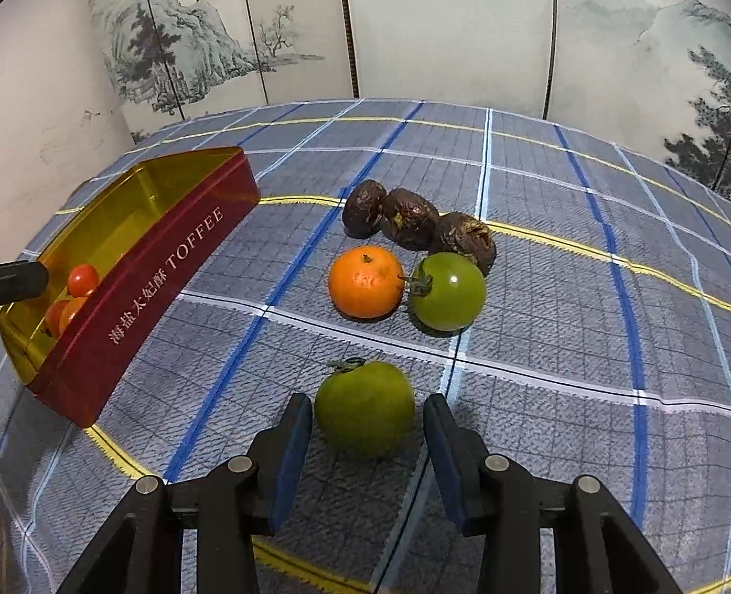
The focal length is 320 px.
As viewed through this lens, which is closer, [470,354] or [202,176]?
[470,354]

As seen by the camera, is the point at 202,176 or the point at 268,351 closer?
the point at 268,351

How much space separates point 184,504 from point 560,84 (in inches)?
35.14

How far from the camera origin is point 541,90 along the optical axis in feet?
1.88

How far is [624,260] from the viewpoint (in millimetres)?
179

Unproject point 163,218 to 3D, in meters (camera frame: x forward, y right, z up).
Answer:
(0.168, -0.125, 0.051)

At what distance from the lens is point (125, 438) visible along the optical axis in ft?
0.41

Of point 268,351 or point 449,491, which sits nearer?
point 449,491

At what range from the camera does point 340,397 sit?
9.9 centimetres

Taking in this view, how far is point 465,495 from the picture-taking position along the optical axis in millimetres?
64

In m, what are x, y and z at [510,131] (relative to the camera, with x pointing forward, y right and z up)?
(0.341, 0.182, 0.213)

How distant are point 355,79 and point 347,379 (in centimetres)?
87.2

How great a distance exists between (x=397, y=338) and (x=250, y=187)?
0.18 m

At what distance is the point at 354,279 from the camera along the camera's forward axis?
150 mm

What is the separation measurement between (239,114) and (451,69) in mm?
505

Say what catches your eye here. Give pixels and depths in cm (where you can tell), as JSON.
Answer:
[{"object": "blue-grey checked cloth", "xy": [552, 331], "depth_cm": 14.9}, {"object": "red toffee tin", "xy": [170, 273], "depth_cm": 18.2}, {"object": "folding screen", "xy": [448, 32]}]

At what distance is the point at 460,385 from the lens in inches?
5.31

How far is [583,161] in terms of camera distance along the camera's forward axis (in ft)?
0.95
